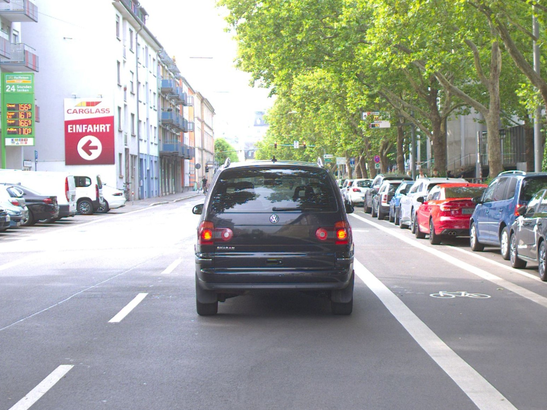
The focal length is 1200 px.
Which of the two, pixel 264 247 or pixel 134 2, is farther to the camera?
pixel 134 2

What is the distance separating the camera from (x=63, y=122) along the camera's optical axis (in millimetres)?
73472

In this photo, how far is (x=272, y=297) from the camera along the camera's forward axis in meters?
12.3

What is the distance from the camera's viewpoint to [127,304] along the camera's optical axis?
14881 millimetres

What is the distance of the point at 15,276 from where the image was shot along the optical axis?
19295 millimetres

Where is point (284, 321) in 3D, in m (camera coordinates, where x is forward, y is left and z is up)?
(13.11, -0.12, -1.27)

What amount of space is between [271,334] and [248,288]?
0.53m

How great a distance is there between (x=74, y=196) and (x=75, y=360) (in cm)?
3355

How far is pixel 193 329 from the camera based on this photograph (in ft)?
41.1

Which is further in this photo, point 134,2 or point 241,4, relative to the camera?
point 134,2

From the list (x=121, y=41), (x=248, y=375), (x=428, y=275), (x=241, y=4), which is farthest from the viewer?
(x=121, y=41)

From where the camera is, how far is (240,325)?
12.8 metres

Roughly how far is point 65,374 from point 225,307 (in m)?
3.48

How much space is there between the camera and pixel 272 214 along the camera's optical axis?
40.5ft

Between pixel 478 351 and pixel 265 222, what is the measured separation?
8.56 ft

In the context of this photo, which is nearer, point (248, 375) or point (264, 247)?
point (248, 375)

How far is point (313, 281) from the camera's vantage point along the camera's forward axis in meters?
12.2

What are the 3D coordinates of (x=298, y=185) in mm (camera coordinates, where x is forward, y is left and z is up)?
(12386, -260, 196)

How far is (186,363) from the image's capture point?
10291mm

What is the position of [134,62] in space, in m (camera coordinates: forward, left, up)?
(80.00, 9.23, 9.40)

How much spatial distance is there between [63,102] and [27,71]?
178 inches

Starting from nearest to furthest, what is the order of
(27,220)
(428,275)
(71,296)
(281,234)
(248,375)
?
1. (248,375)
2. (281,234)
3. (71,296)
4. (428,275)
5. (27,220)

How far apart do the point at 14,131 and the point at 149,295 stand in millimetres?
51676
